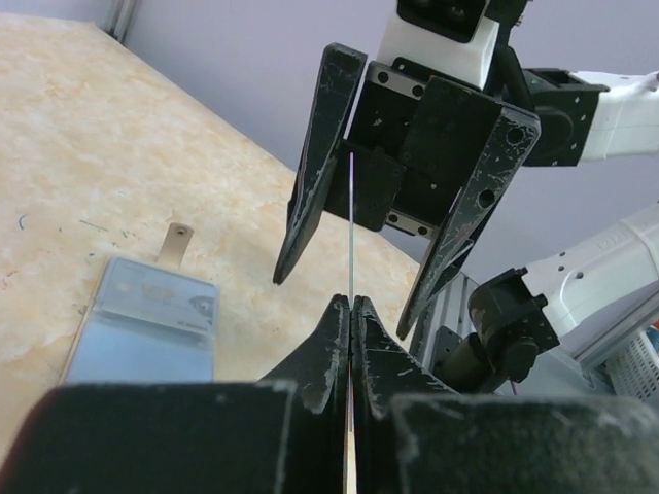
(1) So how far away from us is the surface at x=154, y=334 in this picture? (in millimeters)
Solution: 352 mm.
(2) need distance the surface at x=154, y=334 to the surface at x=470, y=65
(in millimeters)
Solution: About 292 mm apart.
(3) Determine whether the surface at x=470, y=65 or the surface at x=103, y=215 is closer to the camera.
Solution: Closer: the surface at x=470, y=65
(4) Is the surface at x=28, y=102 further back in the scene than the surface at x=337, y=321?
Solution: yes
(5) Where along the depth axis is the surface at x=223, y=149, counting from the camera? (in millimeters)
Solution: It's 666 mm away.
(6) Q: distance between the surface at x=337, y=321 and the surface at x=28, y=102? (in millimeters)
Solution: Roughly 541 mm.
